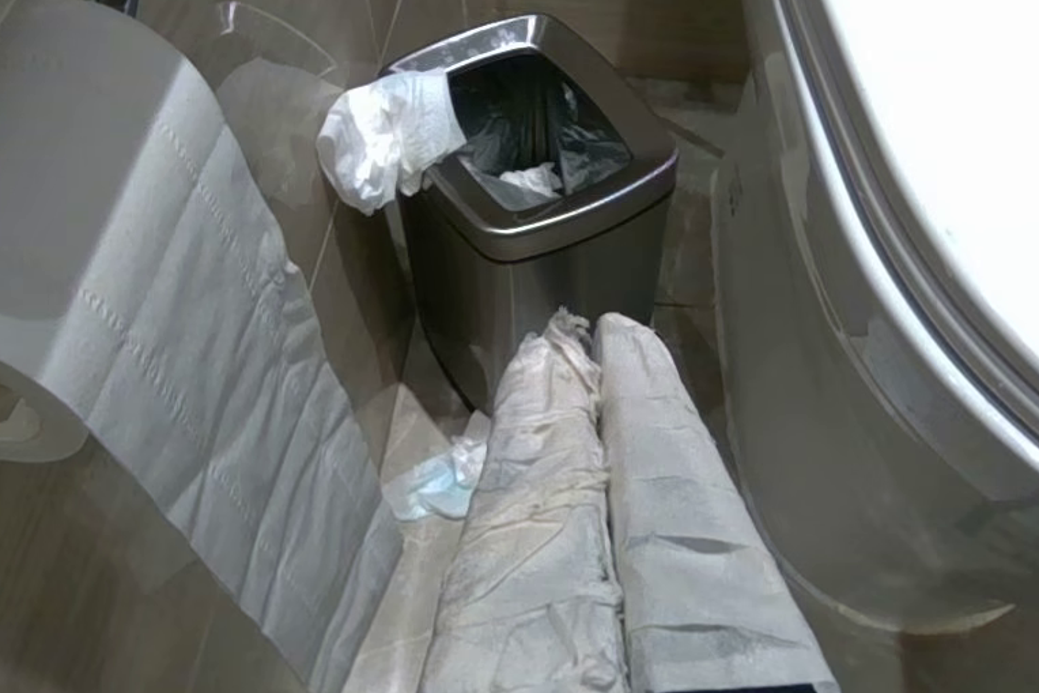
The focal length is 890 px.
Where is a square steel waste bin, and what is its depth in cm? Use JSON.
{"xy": [510, 263], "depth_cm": 64.2}
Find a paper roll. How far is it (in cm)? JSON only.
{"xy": [63, 243], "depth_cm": 18.6}
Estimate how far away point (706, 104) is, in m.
1.126
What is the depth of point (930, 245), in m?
0.388
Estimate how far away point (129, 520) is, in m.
0.389
